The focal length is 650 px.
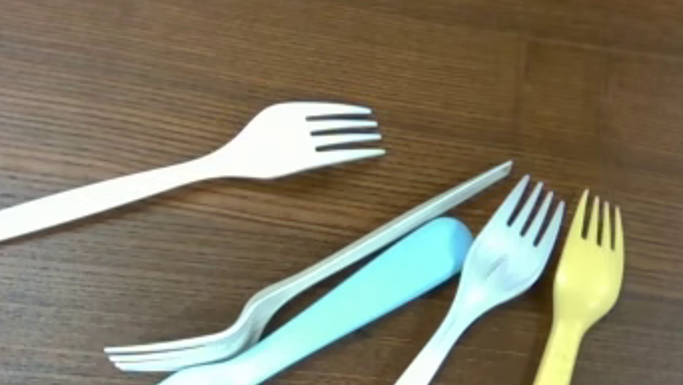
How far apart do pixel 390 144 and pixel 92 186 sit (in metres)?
0.115

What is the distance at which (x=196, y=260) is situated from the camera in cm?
24.1

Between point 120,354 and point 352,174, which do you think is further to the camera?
point 352,174

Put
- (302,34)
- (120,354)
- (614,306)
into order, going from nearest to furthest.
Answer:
(120,354) → (614,306) → (302,34)

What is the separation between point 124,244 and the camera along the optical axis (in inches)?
9.46

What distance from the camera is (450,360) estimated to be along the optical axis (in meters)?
0.239

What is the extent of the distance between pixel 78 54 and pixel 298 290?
5.06 inches

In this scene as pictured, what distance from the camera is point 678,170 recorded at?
27.3 cm

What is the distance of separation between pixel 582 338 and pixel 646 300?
3.4cm

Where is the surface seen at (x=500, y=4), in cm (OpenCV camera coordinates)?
(6.9, -8.1, 28.9)

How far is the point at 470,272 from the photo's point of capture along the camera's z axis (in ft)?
0.788

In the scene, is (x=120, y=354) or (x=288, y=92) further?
(x=288, y=92)

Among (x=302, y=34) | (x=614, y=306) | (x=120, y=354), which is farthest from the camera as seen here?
(x=302, y=34)

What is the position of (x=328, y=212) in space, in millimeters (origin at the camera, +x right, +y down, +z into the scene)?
(-5, 8, 252)

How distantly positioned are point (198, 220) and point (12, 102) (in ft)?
0.281

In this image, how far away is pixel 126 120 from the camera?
0.255 meters

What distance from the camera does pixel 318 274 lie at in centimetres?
24.0

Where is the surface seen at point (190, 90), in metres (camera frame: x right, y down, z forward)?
(-0.060, -0.040, 0.262)

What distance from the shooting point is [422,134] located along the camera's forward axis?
0.874ft

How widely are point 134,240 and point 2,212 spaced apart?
0.159 feet

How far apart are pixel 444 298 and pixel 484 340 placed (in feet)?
0.072

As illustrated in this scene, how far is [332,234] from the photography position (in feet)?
0.818

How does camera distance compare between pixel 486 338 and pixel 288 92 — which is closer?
pixel 486 338
